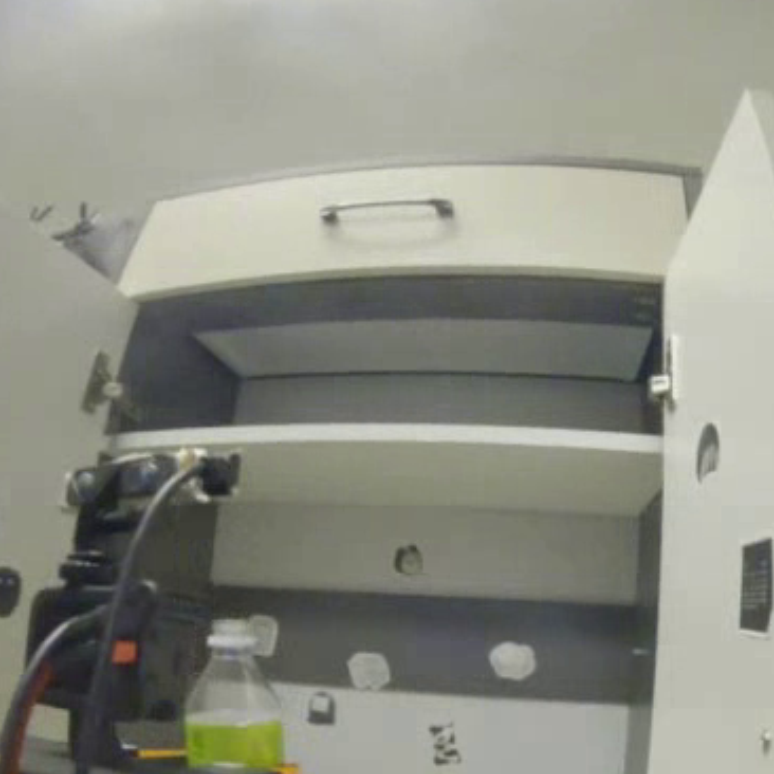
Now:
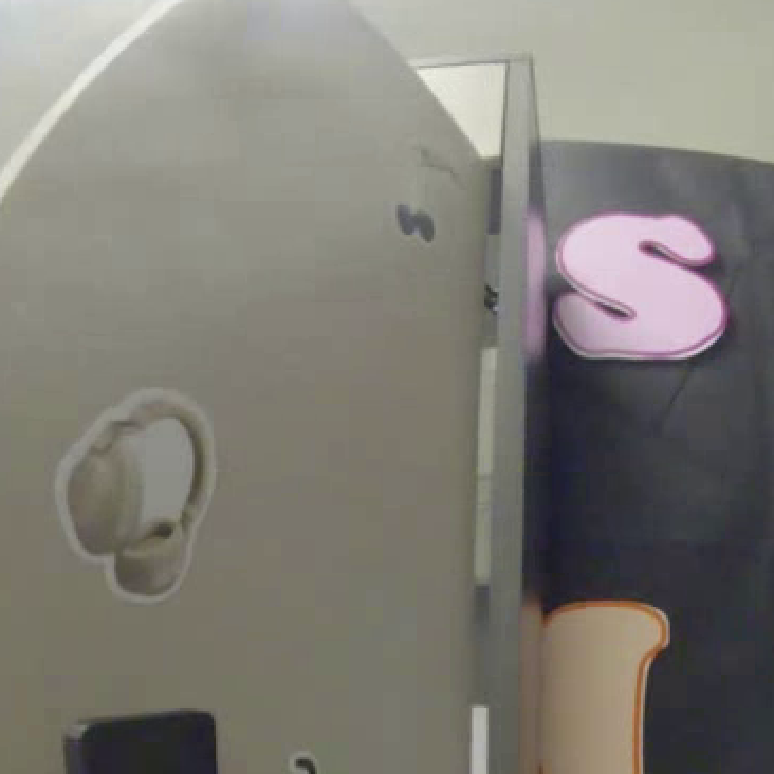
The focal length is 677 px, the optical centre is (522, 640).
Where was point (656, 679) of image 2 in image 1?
hidden
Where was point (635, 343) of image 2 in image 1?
hidden
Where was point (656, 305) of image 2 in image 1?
hidden
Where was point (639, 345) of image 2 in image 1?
hidden
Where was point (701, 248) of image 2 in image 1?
hidden
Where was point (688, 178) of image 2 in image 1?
hidden
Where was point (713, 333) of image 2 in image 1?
out of view
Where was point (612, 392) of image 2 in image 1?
hidden
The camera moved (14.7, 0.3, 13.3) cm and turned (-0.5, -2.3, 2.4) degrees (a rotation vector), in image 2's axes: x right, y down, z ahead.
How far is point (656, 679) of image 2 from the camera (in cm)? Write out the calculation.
In image 1: hidden, so can't triangulate
Depth: about 65.0 cm
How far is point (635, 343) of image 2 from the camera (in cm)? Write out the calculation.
In image 1: hidden, so can't triangulate
Depth: about 63.5 cm
